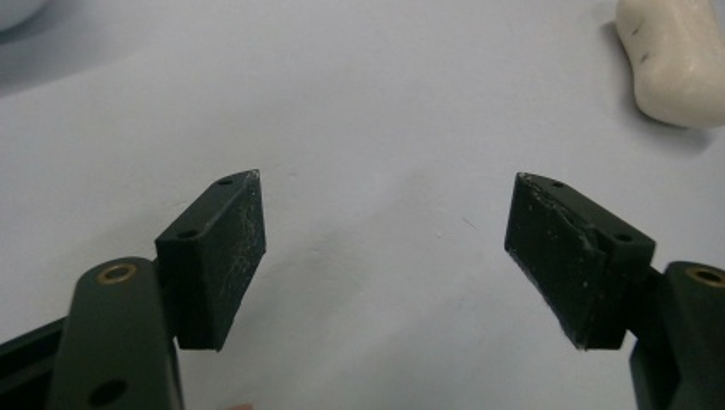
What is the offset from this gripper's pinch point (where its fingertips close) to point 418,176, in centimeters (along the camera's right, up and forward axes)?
(1.9, 0.7, 5.0)

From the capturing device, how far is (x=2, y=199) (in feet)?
0.415

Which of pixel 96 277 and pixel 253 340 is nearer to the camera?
pixel 96 277

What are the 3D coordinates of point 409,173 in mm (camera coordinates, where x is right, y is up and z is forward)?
(20, 14, 158)

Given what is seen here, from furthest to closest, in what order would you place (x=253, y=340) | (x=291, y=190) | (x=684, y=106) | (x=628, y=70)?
(x=628, y=70) > (x=684, y=106) > (x=291, y=190) > (x=253, y=340)

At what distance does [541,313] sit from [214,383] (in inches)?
4.59

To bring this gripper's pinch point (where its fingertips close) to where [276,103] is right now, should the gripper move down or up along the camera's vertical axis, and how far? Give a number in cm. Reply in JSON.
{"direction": "up", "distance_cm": 4.0}

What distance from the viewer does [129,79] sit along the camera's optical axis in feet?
0.510

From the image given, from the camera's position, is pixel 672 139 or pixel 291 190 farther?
pixel 672 139

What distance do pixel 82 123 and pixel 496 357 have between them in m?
0.178

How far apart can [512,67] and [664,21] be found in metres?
0.082

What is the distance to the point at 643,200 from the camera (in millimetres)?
173

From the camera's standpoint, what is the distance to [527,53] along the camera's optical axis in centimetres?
20.7

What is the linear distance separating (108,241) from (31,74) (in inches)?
3.29

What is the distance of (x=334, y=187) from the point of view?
0.149 metres

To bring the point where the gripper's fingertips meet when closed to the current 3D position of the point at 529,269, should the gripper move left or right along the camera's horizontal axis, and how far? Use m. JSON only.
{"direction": "right", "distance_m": 0.039}

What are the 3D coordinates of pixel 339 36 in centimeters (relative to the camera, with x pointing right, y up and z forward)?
(-1.2, 8.5, 18.7)

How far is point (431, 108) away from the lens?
0.176 metres

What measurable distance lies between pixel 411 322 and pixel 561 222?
2.60 inches

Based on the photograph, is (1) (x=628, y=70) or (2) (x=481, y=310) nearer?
(2) (x=481, y=310)

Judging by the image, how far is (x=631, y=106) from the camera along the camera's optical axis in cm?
20.2

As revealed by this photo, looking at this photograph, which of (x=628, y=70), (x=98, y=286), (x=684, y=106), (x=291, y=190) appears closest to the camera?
(x=98, y=286)

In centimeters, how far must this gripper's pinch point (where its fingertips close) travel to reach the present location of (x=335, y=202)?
4.2

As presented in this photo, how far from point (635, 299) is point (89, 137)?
0.179 meters

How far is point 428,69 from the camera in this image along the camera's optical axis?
18.8 cm

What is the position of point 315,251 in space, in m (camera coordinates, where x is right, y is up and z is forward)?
(-0.017, -0.017, 0.136)

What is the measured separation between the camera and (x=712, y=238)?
17.0 cm
